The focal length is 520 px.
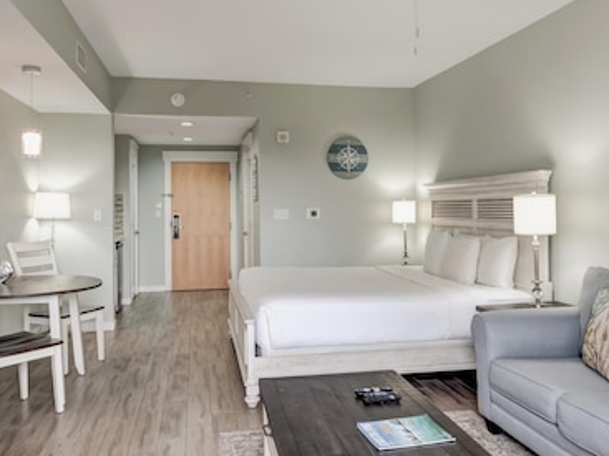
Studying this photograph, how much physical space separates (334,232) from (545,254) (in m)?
2.42

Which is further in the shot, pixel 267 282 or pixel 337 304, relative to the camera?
pixel 267 282

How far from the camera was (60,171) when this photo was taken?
500 cm

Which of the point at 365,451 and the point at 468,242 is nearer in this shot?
the point at 365,451

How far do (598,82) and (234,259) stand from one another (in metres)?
5.70

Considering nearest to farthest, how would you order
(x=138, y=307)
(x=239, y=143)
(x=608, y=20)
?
(x=608, y=20) → (x=138, y=307) → (x=239, y=143)

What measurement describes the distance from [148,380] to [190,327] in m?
1.63

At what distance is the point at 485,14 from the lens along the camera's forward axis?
354 centimetres

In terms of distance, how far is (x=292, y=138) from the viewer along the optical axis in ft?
17.9

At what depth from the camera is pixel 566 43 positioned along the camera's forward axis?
3.36 metres

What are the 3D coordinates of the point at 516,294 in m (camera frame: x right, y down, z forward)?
(1.46, 0.45, 3.56)

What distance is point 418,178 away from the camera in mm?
5647

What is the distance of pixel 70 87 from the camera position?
13.0ft

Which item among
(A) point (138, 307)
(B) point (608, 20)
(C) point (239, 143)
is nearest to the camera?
(B) point (608, 20)

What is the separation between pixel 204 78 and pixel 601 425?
4481 millimetres

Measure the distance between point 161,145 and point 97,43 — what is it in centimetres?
356

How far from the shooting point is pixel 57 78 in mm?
3706

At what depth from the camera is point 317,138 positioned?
550cm

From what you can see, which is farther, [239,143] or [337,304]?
[239,143]

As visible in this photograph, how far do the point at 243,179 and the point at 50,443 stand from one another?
5.00 metres

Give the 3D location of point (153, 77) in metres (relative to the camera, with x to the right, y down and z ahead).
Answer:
(-1.50, -1.51, 5.12)

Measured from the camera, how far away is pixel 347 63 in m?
4.72

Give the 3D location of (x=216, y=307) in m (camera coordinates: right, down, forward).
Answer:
(-1.08, 0.97, 6.37)
